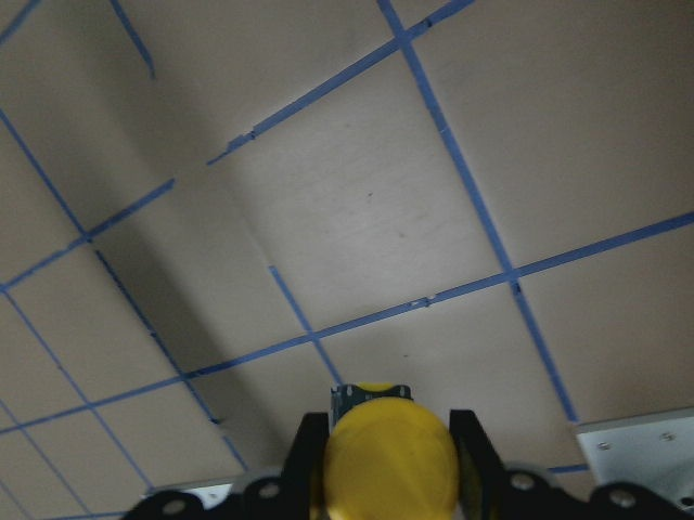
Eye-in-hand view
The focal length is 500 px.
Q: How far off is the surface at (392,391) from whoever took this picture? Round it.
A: 19cm
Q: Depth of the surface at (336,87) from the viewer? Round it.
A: 46cm
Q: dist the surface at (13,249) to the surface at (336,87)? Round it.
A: 57cm
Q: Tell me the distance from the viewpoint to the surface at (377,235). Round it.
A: 52cm
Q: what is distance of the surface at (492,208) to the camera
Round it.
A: 47cm
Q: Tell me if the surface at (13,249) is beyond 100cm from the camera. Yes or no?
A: no
